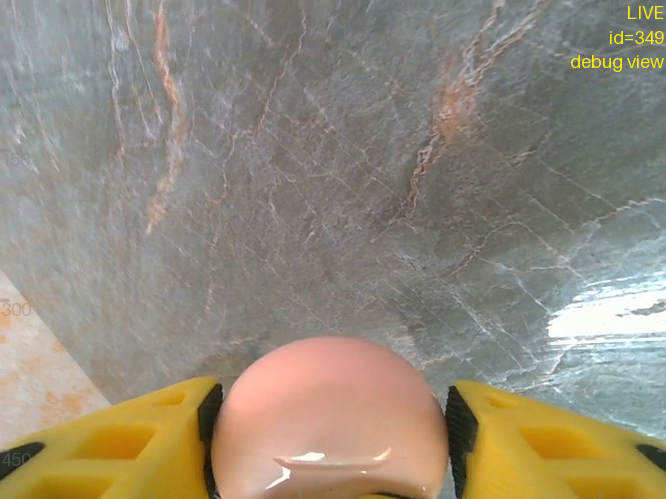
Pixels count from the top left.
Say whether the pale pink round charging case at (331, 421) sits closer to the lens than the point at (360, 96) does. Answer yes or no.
Yes.
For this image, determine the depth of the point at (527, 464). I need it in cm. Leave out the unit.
6.0
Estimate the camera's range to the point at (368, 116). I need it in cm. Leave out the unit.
11.9
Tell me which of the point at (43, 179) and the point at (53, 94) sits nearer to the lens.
point at (53, 94)
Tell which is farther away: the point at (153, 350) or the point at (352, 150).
point at (153, 350)
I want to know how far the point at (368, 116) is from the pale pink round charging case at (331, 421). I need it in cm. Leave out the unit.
8.3
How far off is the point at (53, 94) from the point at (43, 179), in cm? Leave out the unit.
8.6
